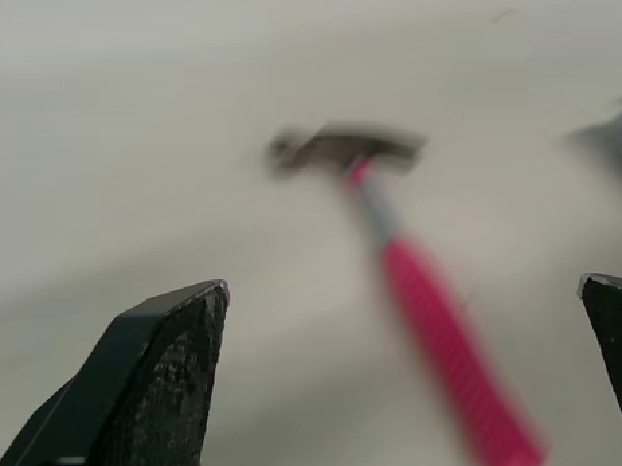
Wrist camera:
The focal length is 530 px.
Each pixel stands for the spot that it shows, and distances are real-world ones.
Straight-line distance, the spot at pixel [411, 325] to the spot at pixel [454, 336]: 1.6 cm.
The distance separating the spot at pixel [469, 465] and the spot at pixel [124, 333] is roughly 13.0 cm.
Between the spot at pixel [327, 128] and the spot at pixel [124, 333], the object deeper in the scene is the spot at pixel [327, 128].
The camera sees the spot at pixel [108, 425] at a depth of 5.9 cm.
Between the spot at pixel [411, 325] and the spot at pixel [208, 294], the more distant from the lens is the spot at pixel [411, 325].
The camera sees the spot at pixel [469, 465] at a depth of 16.0 cm.
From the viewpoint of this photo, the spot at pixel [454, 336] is 18.1 cm away.
